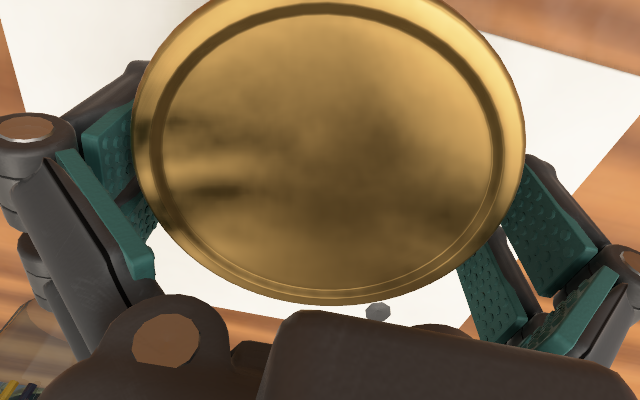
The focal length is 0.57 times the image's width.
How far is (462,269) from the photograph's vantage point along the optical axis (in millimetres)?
143

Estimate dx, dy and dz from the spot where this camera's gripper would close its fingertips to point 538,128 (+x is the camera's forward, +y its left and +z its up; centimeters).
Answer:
(3.8, -9.7, 2.4)

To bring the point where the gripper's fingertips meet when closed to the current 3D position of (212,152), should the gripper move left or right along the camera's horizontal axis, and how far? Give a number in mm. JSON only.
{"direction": "left", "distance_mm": 31}

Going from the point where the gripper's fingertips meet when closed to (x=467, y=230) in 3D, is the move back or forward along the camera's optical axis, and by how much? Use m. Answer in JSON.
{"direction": "back", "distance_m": 0.036}

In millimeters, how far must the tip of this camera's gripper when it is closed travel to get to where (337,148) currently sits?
49

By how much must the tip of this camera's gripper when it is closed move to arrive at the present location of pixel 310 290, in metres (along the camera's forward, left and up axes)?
(-0.017, 0.008, -0.039)

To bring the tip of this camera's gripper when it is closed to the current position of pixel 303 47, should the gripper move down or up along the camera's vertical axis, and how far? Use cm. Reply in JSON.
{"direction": "up", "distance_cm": 2.0}

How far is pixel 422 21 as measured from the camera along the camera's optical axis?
0.067m

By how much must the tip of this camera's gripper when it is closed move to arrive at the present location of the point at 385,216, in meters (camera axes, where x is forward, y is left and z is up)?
(-0.037, -0.012, -0.014)

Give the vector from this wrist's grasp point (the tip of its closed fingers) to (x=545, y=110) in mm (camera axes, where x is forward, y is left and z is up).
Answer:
(33, -97, 31)

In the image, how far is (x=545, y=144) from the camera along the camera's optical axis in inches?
7.04

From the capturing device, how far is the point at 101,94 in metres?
0.092

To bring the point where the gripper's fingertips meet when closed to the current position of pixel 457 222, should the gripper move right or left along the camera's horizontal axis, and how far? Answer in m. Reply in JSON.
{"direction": "right", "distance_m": 0.031}

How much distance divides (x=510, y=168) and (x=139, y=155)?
8.7 cm

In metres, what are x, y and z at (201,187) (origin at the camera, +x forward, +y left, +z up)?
(0.095, 0.030, 0.003)

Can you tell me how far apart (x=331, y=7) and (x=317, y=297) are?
0.083m

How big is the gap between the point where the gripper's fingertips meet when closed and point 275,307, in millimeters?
165

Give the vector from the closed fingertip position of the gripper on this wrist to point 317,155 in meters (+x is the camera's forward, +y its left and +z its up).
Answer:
(-0.048, 0.006, 0.001)

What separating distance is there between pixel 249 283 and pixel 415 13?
0.086m

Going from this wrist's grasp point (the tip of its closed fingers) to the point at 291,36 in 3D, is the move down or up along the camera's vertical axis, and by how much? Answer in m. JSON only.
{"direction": "up", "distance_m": 0.022}
